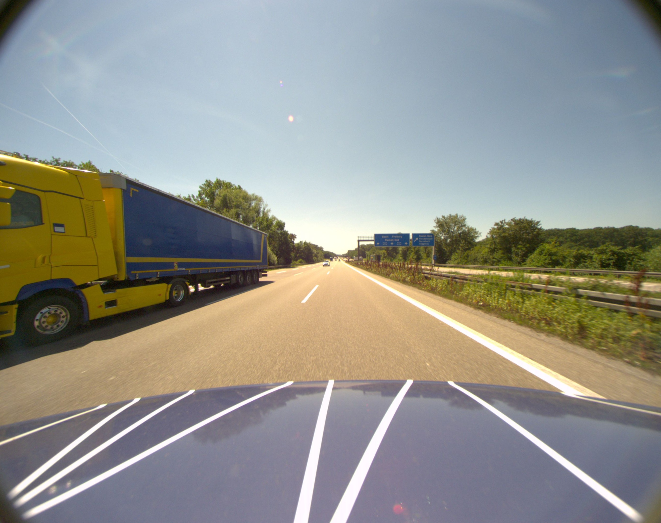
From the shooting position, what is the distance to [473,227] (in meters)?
62.0

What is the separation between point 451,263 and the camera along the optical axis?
55709mm

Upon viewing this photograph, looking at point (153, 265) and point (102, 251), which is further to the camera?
point (153, 265)

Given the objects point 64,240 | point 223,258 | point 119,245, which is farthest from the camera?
point 223,258

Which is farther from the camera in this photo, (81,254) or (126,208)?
(126,208)

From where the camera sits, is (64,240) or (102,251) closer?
(64,240)

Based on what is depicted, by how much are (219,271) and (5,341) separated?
7.60 metres

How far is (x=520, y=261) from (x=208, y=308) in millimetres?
42412

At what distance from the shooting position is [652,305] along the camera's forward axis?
11.7 ft

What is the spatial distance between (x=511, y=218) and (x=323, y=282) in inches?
1456

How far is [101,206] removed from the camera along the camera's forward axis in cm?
599

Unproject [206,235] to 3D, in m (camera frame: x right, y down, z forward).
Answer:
(-5.77, -1.30, 10.71)

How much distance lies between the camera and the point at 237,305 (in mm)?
9242

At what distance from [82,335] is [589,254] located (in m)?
40.1

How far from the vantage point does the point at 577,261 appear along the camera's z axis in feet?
87.4

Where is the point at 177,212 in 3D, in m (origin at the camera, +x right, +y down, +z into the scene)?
(-5.85, -1.96, 8.82)

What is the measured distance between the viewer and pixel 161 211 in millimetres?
7976

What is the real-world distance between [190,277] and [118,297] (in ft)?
9.47

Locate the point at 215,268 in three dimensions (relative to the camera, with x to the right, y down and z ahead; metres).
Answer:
(-5.68, 0.22, 11.36)

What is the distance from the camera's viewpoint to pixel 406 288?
1247cm

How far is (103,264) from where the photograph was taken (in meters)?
6.01

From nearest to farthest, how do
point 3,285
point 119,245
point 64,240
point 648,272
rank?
point 3,285 → point 64,240 → point 119,245 → point 648,272

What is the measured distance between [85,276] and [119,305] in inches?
50.0
